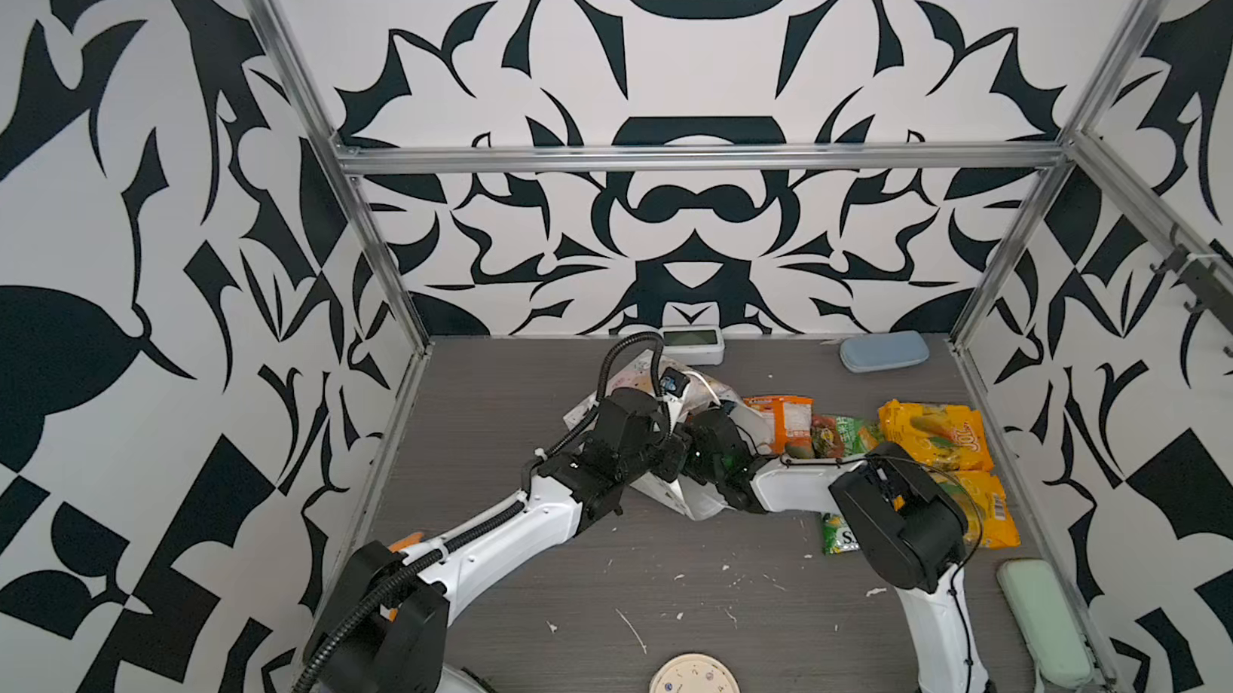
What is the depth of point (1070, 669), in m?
0.792
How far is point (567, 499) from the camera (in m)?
0.585
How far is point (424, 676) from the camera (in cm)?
46.5
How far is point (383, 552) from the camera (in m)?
0.458
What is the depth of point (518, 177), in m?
1.000
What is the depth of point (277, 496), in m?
0.838
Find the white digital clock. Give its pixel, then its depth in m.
(702, 343), 1.253 m
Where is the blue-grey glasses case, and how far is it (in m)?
(859, 353), 1.175 m
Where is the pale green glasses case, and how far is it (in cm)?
(1056, 636), 81.3 cm
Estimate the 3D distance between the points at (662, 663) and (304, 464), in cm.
63.1
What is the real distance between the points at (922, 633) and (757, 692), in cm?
27.8
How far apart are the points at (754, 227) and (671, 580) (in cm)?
65.3
